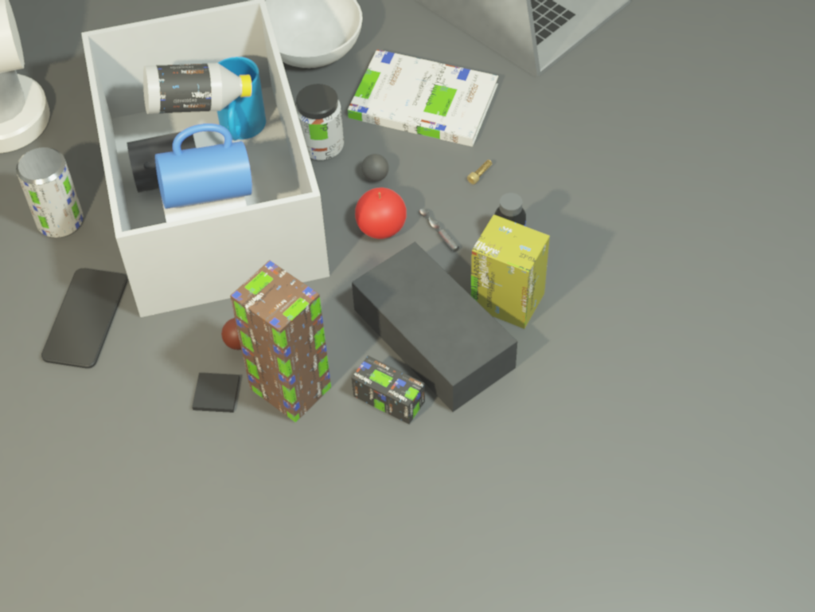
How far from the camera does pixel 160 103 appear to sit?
6.277ft

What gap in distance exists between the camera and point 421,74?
2115 mm

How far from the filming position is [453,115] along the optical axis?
81.27 inches

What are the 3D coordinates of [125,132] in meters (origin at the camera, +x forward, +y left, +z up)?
(2.080, 0.418, 0.256)

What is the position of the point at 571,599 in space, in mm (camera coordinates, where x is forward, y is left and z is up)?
(1634, -190, -341)

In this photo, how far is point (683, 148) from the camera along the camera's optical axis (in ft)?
6.688

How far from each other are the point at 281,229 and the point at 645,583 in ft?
2.084

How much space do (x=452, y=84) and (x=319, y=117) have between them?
24.2 cm

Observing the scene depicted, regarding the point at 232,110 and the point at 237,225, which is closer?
the point at 237,225

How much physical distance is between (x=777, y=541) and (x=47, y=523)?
2.884 ft

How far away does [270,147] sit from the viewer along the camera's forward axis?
2056mm

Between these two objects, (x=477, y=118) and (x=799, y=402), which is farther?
(x=477, y=118)

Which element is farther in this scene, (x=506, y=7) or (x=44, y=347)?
(x=506, y=7)

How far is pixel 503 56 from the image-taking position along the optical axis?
2155 millimetres

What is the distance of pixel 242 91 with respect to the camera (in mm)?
1956

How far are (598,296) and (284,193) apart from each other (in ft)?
1.547

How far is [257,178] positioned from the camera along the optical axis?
6.629 feet

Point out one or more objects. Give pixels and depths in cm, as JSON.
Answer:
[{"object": "box", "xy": [388, 390], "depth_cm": 175.5}, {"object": "bowl", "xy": [313, 29], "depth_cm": 219.5}]
